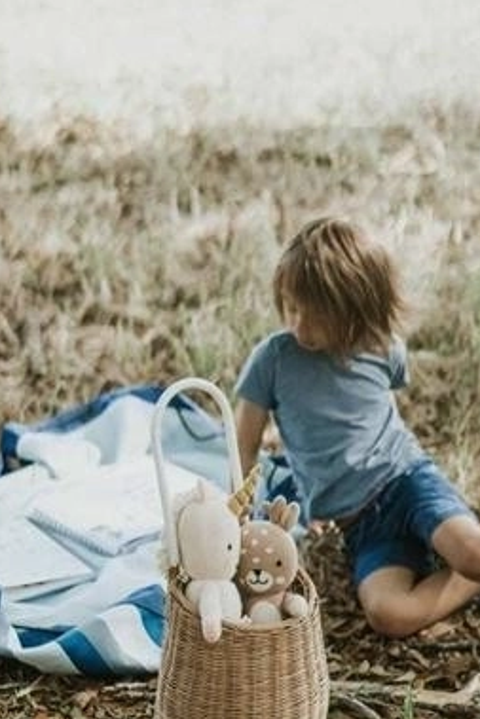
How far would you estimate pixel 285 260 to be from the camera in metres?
3.66

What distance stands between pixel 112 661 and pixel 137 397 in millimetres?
1242

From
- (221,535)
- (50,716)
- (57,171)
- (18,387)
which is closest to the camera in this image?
(221,535)

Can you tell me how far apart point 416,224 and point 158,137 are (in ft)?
3.68

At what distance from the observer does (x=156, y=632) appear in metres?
3.55

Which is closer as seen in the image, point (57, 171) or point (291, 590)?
point (291, 590)

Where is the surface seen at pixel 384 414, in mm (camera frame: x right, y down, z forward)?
(355, 135, 3868)

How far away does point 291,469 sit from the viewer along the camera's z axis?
4096mm

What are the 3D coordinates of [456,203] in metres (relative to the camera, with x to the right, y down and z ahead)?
(0.78, -0.56, 5.73)

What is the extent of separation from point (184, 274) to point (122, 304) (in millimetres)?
273

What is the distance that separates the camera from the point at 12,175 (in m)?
5.73

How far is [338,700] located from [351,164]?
116 inches

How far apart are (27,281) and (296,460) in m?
1.63

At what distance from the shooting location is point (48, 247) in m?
5.36

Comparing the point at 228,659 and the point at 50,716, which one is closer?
the point at 228,659

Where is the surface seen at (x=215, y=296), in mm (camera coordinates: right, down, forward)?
(-81, -205, 5178)

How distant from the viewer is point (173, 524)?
2915 millimetres

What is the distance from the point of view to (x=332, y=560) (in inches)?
158

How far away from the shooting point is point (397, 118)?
6.29 meters

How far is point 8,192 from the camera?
564 cm

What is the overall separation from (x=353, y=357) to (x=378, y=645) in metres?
0.70

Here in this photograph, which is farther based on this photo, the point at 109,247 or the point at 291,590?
the point at 109,247

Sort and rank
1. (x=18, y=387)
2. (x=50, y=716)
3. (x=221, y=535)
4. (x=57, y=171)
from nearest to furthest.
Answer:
(x=221, y=535), (x=50, y=716), (x=18, y=387), (x=57, y=171)
